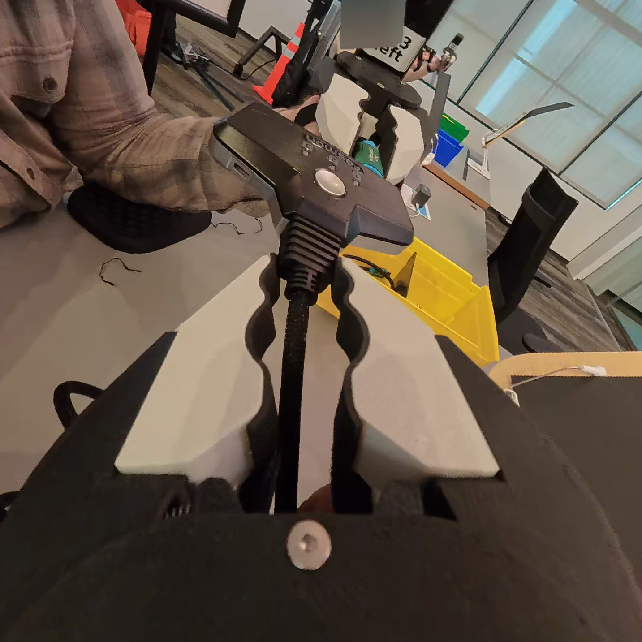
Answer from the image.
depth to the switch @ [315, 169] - 0.15 m.
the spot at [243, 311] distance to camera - 0.10 m.
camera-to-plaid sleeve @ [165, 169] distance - 0.42 m.
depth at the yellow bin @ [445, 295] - 0.69 m.
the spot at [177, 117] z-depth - 2.36 m.
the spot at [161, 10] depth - 0.60 m.
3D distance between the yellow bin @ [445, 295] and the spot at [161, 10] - 0.73 m.
